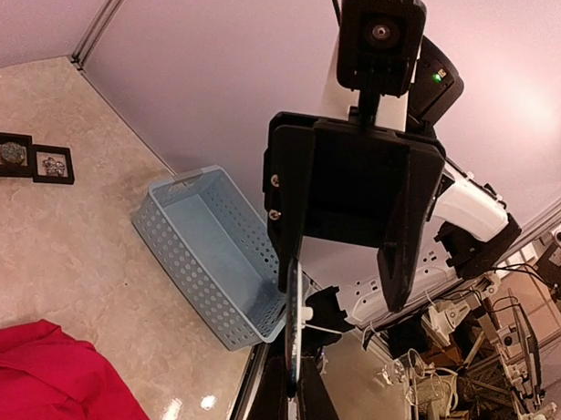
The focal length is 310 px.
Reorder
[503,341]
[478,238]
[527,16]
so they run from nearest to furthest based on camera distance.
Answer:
[478,238] < [527,16] < [503,341]

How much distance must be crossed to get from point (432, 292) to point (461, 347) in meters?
3.13

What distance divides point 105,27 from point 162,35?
167 millimetres

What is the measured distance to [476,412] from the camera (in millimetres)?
1203

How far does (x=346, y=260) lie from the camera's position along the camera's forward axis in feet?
2.35

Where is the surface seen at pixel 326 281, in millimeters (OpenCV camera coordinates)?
(110, 172, 756)

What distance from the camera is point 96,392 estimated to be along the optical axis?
25.5 cm

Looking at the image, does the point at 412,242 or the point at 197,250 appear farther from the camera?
the point at 197,250

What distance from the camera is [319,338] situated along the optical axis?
0.51m

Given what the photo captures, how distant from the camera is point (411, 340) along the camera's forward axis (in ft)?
2.78

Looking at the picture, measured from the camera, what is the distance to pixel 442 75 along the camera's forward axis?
19.2 cm

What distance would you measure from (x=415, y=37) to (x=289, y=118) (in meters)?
0.08

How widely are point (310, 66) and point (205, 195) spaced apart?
1.074 feet

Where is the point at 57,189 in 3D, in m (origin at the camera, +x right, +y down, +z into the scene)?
(-0.336, -0.029, 0.401)

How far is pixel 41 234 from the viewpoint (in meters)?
0.35

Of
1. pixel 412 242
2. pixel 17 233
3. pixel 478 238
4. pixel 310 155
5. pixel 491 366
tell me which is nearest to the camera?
pixel 412 242

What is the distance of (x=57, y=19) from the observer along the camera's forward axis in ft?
1.48

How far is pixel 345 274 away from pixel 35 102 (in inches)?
29.63

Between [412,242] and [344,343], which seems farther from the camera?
[344,343]

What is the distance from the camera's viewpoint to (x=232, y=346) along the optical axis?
46.7 cm

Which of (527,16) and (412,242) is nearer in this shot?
(412,242)

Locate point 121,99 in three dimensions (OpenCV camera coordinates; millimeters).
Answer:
(-375, -259, 661)

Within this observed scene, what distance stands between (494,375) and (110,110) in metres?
3.69
